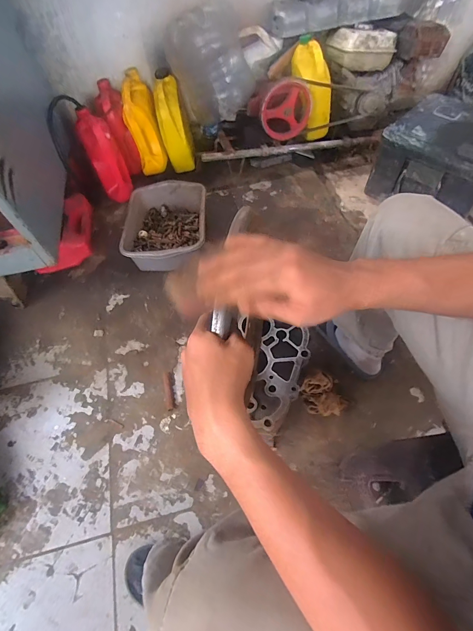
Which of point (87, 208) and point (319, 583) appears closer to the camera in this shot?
point (319, 583)

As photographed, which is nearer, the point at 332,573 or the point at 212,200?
the point at 332,573

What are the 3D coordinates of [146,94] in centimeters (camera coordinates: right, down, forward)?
(-33.5, -82.3, 117.5)

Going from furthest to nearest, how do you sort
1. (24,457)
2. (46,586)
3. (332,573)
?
(24,457) → (46,586) → (332,573)

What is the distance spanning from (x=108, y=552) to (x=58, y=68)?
4.872 feet

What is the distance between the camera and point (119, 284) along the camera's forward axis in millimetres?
1040

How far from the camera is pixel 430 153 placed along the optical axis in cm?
100.8

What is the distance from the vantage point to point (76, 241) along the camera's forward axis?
102.2 cm

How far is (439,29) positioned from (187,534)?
170.9cm

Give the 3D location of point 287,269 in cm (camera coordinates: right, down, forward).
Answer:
(4.6, -4.1, 28.5)

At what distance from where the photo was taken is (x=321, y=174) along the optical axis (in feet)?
4.470

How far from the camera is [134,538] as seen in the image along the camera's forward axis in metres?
0.663

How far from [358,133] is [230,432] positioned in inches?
57.37

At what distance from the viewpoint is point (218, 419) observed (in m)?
0.251

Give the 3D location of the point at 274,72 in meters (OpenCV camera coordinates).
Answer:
(0.143, -0.912, 1.186)

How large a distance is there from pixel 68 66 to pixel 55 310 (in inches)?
34.53

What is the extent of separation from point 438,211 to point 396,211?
0.054 m

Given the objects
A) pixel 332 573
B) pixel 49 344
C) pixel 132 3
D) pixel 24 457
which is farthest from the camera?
pixel 132 3

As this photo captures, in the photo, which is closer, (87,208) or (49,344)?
(49,344)

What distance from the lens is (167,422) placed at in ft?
2.604

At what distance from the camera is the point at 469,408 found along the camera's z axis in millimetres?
426

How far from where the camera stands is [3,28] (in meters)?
0.971

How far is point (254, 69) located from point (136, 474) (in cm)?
139.6
